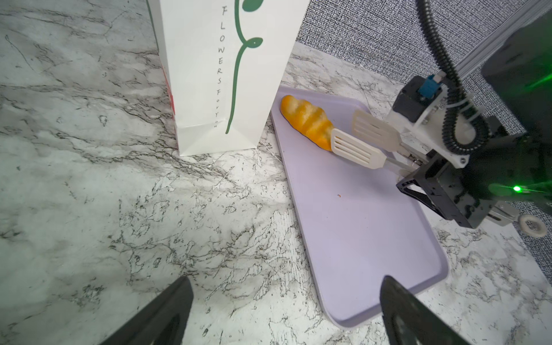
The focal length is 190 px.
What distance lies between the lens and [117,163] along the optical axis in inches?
8.80

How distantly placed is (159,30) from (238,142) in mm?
147

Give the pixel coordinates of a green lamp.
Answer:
(517, 188)

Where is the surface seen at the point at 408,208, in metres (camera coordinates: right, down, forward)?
(0.242, 0.058, 0.376)

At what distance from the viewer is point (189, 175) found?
0.25m

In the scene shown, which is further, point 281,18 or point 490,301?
point 490,301

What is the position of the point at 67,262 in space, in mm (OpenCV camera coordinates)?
(-195, 72, 173)

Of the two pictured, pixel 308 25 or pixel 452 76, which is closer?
pixel 452 76

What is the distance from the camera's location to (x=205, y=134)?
240 millimetres

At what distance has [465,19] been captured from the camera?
56.9 cm

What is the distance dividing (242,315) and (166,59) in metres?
0.23

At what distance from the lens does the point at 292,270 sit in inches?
9.61

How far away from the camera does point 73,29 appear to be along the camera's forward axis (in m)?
0.28

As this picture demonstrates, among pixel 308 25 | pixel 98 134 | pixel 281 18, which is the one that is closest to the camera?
pixel 281 18

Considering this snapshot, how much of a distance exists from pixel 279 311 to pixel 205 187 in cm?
16.3

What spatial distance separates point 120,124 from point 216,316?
242 millimetres

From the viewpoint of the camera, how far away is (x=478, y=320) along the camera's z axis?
32.1 centimetres

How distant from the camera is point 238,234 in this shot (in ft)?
0.78
